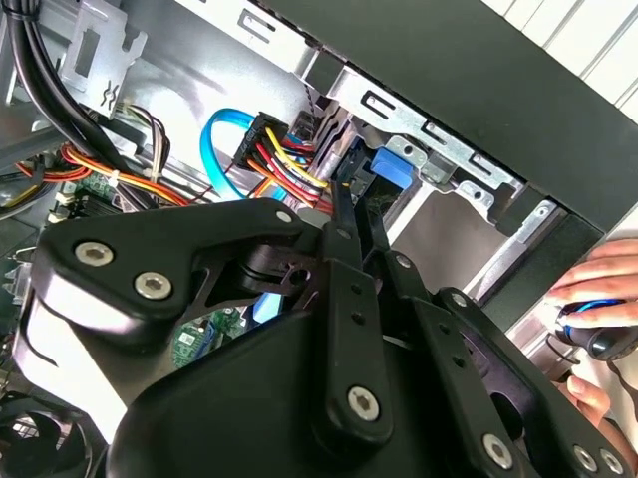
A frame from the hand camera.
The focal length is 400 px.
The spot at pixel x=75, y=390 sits 2.8 in from the camera.
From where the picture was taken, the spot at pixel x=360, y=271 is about 4.0 in away.
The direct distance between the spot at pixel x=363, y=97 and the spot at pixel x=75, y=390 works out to 4.5 in.
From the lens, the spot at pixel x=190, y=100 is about 11.6 in away.
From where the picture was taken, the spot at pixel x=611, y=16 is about 10.8 in away.
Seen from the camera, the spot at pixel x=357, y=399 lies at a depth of 2.5 in.
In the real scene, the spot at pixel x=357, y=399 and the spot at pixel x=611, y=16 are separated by 13.4 in, point to point.
